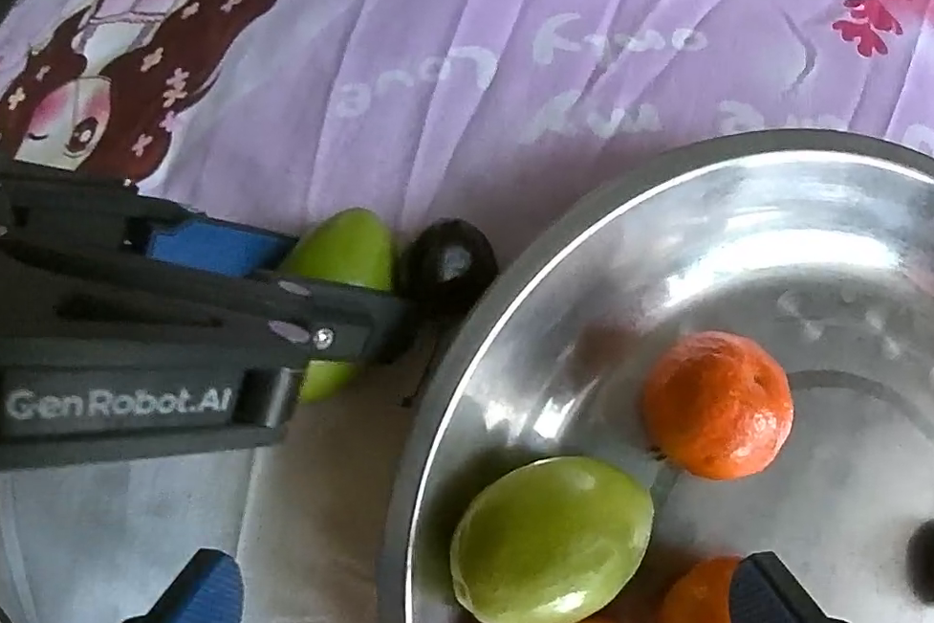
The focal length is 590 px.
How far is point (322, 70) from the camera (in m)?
0.19
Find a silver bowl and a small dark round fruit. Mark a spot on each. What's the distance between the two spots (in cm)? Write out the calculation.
Silver bowl: at (907, 301), depth: about 14.5 cm
Small dark round fruit: at (445, 272), depth: about 15.3 cm
Difference across the image: about 14.0 cm
Depth difference = 15.3 - 14.5 = 0.8 cm
Straight-line distance = sqrt(difference across the image^2 + depth difference^2) = sqrt(14.0^2 + 0.8^2) = 14.0 cm
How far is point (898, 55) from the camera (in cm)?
15.9
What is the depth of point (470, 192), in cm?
17.3
